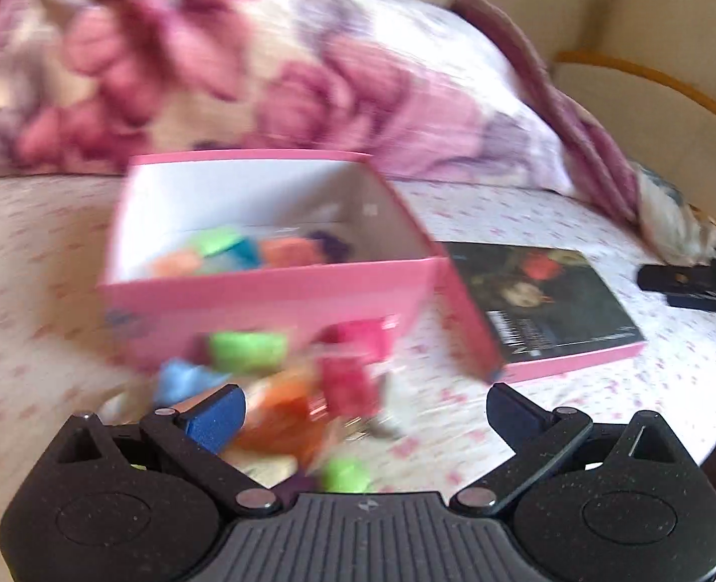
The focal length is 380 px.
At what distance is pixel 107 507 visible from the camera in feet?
0.158

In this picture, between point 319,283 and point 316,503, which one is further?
point 319,283

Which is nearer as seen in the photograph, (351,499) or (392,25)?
(351,499)

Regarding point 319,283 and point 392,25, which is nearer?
point 319,283

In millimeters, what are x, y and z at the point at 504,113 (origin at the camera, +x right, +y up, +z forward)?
(265, 325, 593)

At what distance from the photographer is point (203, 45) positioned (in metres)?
0.416

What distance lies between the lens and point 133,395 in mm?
249

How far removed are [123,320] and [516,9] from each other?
5.168 feet

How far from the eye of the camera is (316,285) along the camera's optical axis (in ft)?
0.949

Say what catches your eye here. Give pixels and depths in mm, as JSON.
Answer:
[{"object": "bed", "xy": [43, 264], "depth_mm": 342}, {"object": "pink box", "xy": [269, 309], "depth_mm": 290}]

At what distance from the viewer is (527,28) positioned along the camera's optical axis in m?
1.116

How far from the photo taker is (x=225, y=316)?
10.96 inches

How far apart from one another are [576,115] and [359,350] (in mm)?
813

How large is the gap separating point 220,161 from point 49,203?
31.9 centimetres

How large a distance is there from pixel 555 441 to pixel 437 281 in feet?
1.319

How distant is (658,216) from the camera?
27.04 inches

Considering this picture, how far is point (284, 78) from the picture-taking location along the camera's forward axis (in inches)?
18.07

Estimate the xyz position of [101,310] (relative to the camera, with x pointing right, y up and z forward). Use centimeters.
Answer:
(-26.6, -1.9, 32.4)
